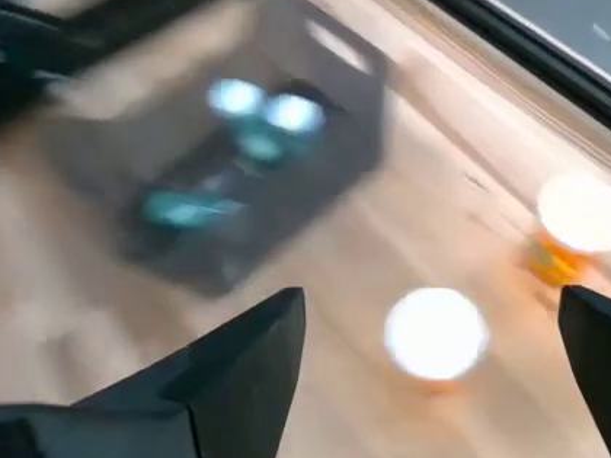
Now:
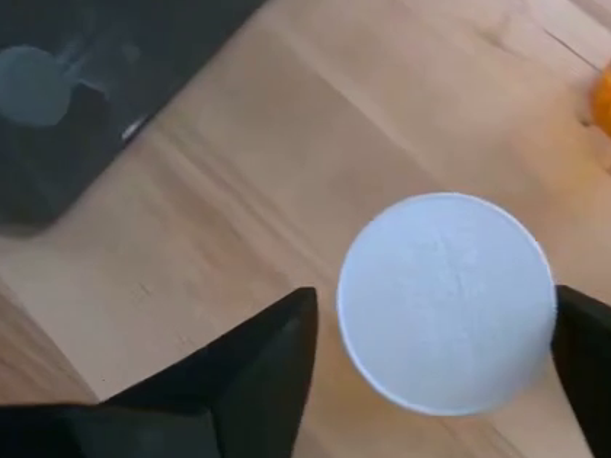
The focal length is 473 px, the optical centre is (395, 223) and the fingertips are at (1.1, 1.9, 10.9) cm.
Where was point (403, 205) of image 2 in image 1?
[421, 292]
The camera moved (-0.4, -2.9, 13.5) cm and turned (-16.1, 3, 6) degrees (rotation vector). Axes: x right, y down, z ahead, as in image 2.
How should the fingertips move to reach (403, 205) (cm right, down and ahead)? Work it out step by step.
Same point in image 1: (421, 292)
Lens distortion: small
Corrected for the turn = (421, 292) rotated by (16.1, -3, -6) degrees = (396, 157)
Disparity in y = 157 − 205 = -48 px
Pixels from centre = 157 − 223 = -66 px
Depth = (focal length × move down − pixels from centre × move ahead) / disparity = (473 × (-2.9) − (-66) × 13.5) / (-48) = (-1371.7 − (-891)) / (-48) = -480.7 / (-48) = 10.0 cm
Right of the camera = (x − centre x) × depth / focal length = (403 − 395) × 10.0 / 473 = 0.2 cm
Down from the camera = (y − centre y) × depth / focal length = (205 − 223) × 10.0 / 473 = -0.4 cm
Offset = (right, down, depth) − fingertips = (0.2, -0.4, 10.0) − (1.1, 1.9, 10.9) = (-0.9, -2.3, -0.9) cm
Would the fingertips close on that exact spot? no
